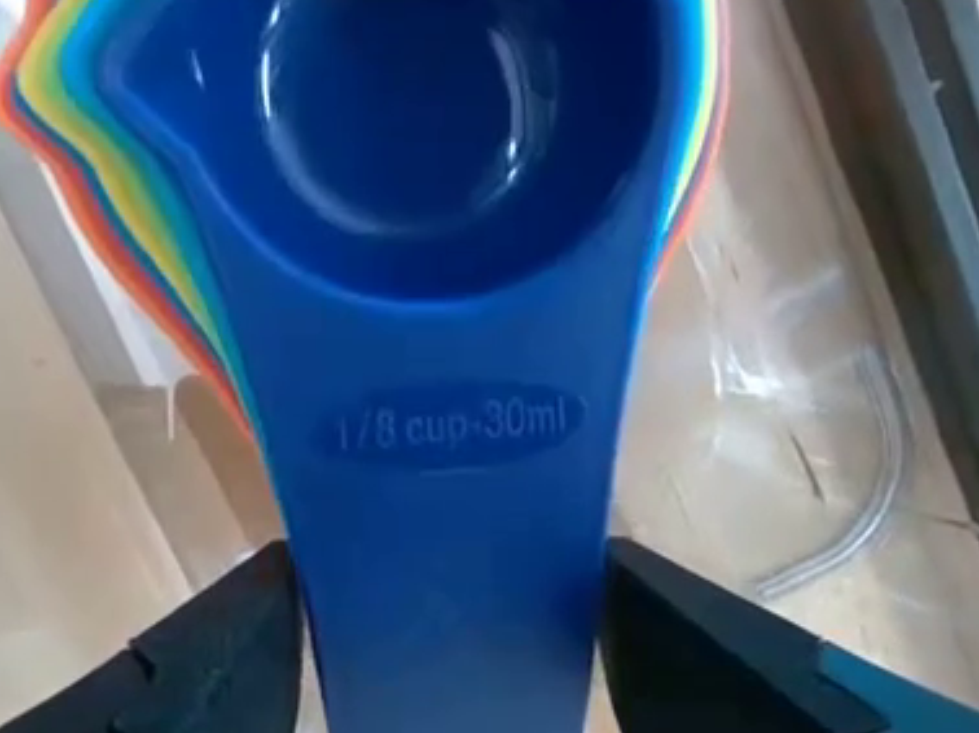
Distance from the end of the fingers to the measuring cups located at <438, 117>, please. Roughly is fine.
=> 6 cm.
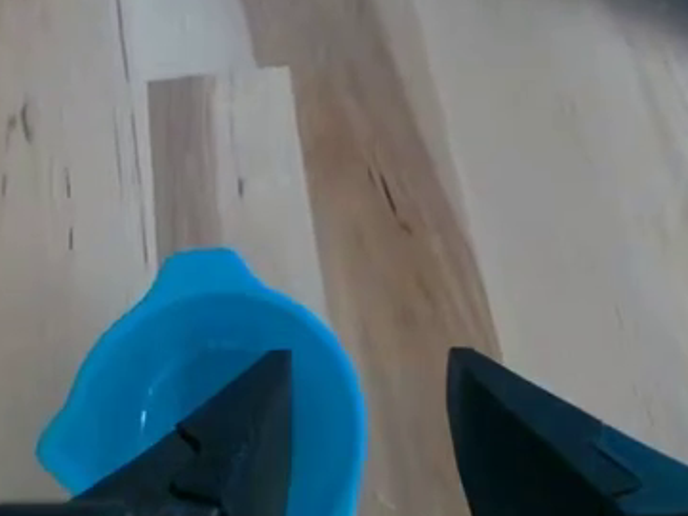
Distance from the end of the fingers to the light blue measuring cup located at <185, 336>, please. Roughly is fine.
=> 5 cm.
